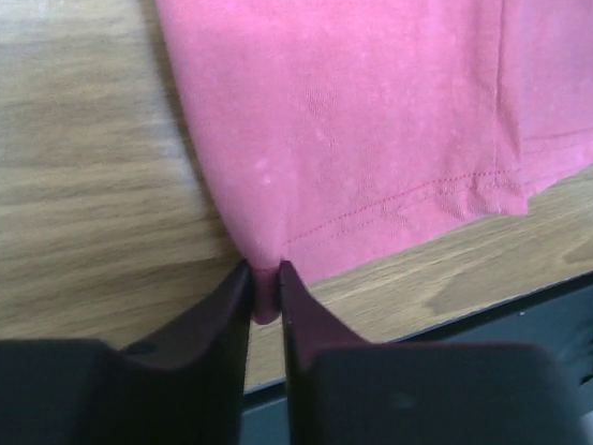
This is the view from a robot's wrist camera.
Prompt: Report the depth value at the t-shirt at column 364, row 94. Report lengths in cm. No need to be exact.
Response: The t-shirt at column 364, row 94 sits 15 centimeters from the camera.

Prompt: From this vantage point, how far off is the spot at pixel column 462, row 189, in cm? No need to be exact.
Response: The camera is separated from the spot at pixel column 462, row 189 by 18 centimeters.

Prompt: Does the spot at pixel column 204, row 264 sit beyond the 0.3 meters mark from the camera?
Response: No

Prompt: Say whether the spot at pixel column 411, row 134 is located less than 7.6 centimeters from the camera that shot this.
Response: No

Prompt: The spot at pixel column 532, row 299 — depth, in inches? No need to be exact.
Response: The camera is separated from the spot at pixel column 532, row 299 by 10 inches.

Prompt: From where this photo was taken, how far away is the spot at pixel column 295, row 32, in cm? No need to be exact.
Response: The distance from the camera to the spot at pixel column 295, row 32 is 13 centimeters.

